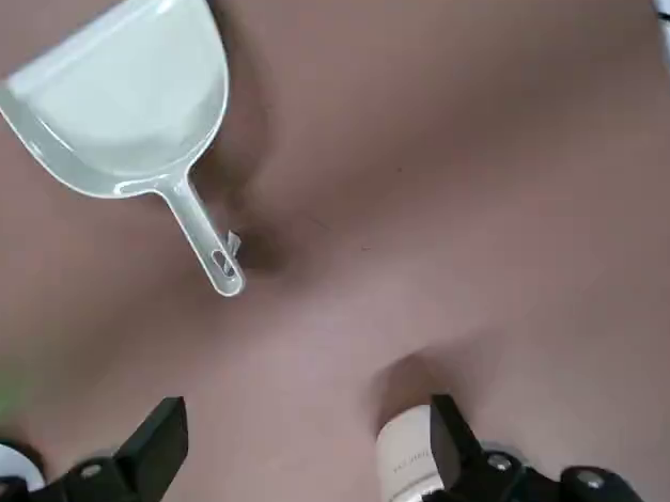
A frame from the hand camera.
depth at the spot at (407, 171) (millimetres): 471
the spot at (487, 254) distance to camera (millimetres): 507
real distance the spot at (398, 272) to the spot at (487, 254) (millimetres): 112
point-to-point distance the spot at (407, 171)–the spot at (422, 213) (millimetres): 53
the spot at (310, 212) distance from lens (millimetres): 482
